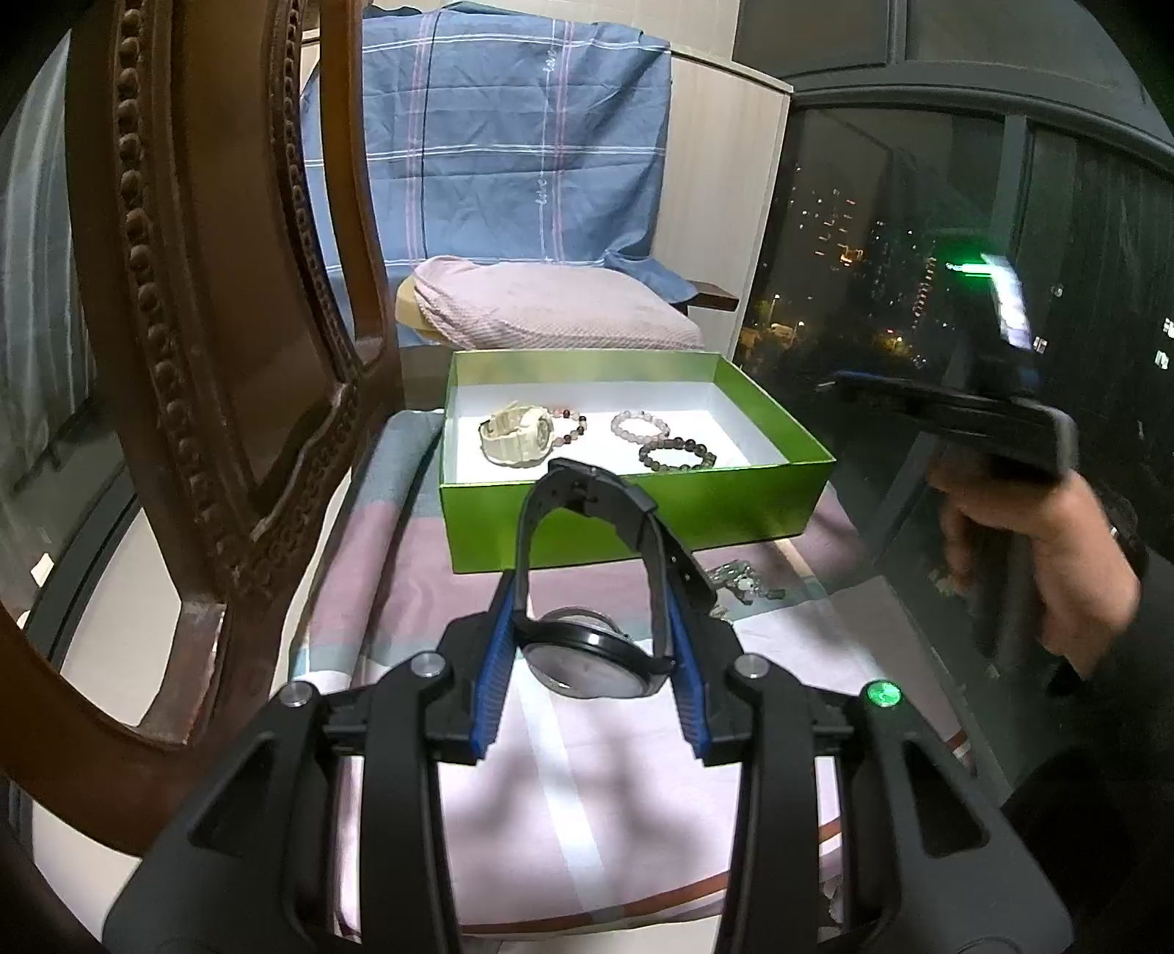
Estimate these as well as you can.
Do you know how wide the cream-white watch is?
6.5cm
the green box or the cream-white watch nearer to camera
The green box
